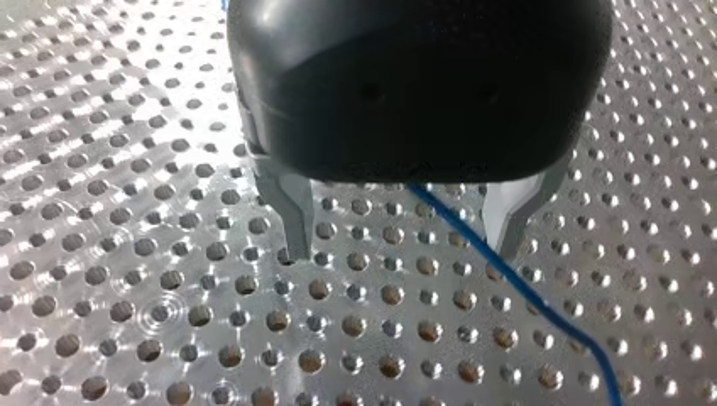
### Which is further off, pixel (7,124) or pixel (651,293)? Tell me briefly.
Looking at pixel (7,124) and pixel (651,293), the one further back is pixel (7,124).

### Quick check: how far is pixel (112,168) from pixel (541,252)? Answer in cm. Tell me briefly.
The Euclidean distance from pixel (112,168) to pixel (541,252) measures 19.2 centimeters.

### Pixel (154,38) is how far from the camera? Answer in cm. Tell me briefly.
Looking through the camera, pixel (154,38) is about 28.9 centimeters away.

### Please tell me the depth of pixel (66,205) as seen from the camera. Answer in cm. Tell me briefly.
The distance between the lens and pixel (66,205) is 21.8 centimeters.

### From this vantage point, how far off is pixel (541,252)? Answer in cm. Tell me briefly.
The range from the camera to pixel (541,252) is 21.7 centimeters.

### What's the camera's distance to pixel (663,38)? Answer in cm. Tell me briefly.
The z-distance from the camera to pixel (663,38) is 31.9 centimeters.

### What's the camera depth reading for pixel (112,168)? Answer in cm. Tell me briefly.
From the lens, pixel (112,168) is about 23.2 centimeters away.

